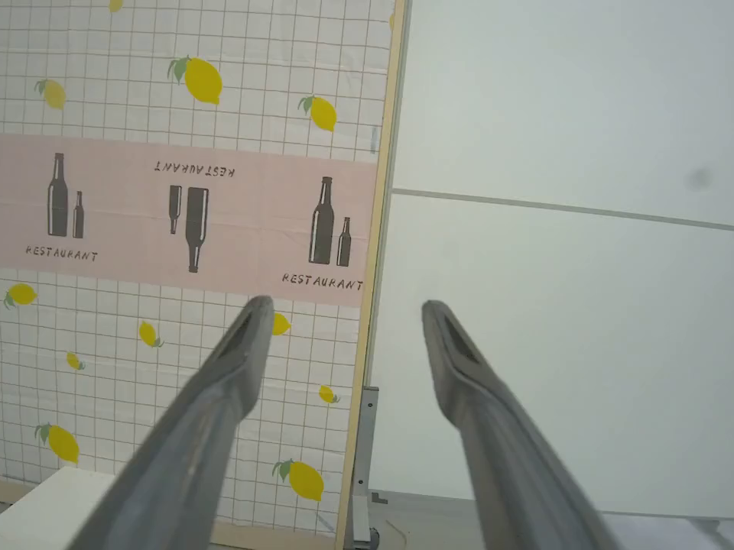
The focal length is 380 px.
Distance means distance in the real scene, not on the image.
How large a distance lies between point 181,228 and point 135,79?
0.333 metres

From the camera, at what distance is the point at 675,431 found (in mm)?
1055

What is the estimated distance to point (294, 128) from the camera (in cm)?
77.9

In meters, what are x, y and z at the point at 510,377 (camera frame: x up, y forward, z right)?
(-0.269, 1.023, 0.373)

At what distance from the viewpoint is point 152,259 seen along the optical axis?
0.795 m

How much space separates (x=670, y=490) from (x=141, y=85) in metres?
1.680

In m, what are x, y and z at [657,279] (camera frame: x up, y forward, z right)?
(-0.011, 1.013, 0.739)

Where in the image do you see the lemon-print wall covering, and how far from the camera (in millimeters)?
(112, 76), 749 millimeters

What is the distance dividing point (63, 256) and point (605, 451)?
1.446 metres

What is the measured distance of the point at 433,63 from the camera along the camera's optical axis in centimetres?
93.6

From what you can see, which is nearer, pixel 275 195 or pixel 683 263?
pixel 275 195

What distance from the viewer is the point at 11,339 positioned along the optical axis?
0.804 m

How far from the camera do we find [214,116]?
0.769 meters

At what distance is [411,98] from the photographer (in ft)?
3.093

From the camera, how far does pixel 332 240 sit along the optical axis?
80.4 cm

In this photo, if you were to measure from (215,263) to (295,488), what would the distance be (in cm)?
54.2

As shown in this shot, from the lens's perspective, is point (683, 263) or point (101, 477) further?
point (683, 263)
